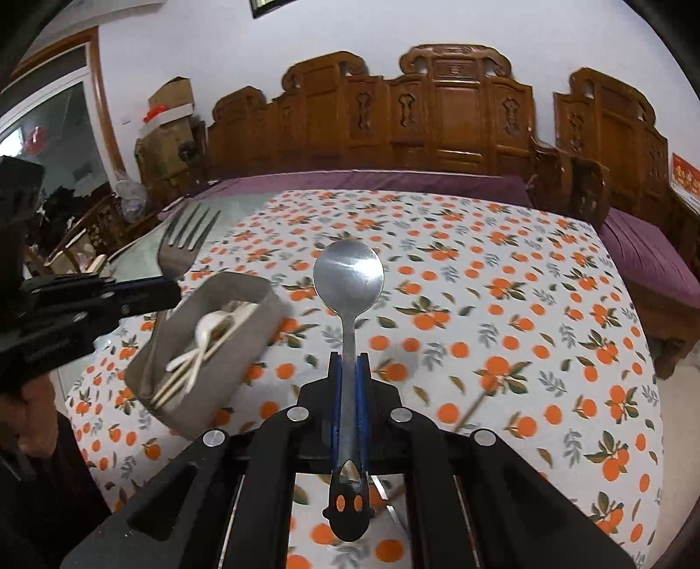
[INFO] the metal spoon depth from viewpoint: 0.157 m
[INFO] camera depth of the box at <245, 342>: 0.271 m
[INFO] estimated depth of the spot at pixel <471, 85>: 0.816 m
[INFO] dist the spot at pixel <286, 375> to the orange-print cloth at <503, 315>: 0.260 m
